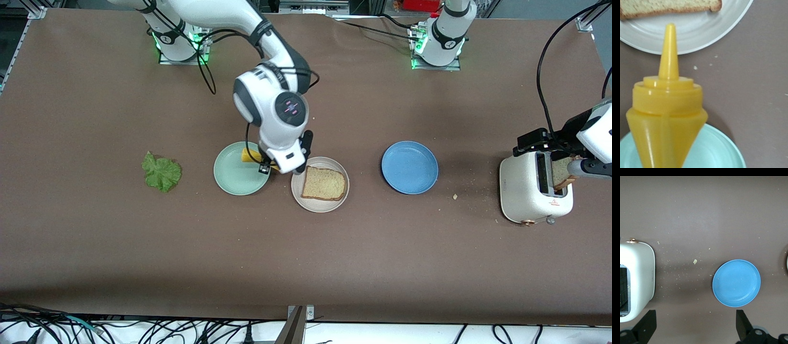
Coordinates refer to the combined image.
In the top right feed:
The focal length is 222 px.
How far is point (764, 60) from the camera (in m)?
0.28
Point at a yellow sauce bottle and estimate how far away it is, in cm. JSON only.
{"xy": [665, 114], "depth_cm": 12.1}
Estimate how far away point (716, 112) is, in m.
0.31
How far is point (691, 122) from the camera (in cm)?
12.3
